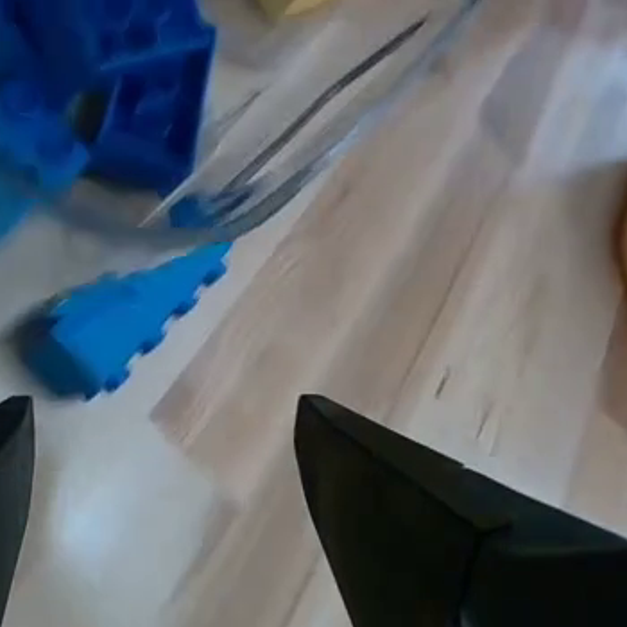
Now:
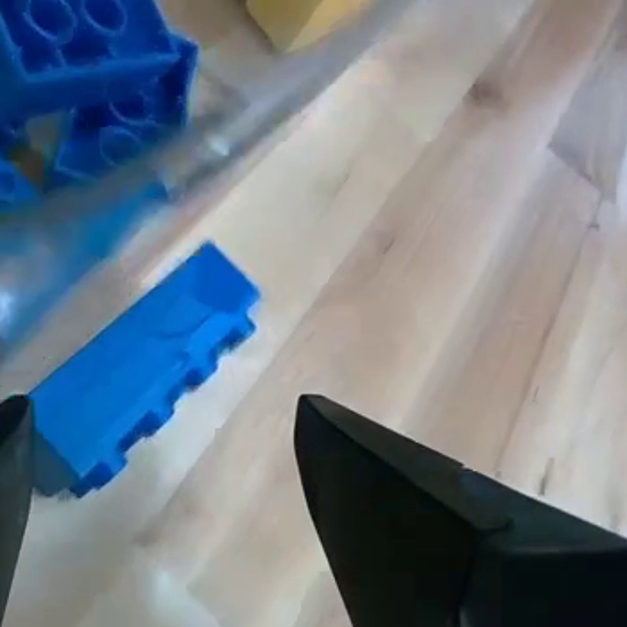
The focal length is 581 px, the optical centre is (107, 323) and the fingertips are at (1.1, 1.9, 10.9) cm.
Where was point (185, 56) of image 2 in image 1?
[210, 39]
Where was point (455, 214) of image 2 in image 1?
[398, 171]
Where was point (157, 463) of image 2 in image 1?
[158, 365]
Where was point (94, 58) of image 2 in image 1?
[148, 47]
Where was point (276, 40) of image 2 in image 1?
[269, 11]
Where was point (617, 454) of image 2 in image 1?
[494, 366]
